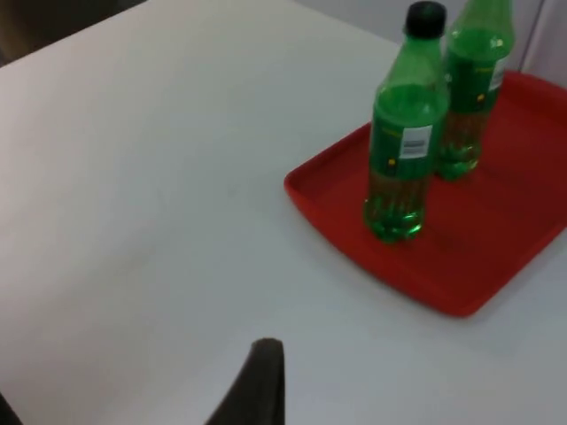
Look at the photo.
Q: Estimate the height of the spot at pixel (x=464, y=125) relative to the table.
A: Its height is 81 mm.
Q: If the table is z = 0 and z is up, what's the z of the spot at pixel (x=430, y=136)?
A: Its height is 143 mm.
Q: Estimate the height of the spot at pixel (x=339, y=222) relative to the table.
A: Its height is 0 mm.
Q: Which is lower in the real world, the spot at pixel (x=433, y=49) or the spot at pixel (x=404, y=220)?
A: The spot at pixel (x=404, y=220) is lower.
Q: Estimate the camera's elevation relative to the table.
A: The camera is at 439 mm.
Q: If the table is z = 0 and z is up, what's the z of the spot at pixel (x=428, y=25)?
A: Its height is 231 mm.
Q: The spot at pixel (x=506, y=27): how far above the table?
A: Its height is 179 mm.
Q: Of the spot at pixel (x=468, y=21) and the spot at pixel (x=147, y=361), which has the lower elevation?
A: The spot at pixel (x=147, y=361) is lower.
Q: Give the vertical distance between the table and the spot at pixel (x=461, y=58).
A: Its height is 154 mm.
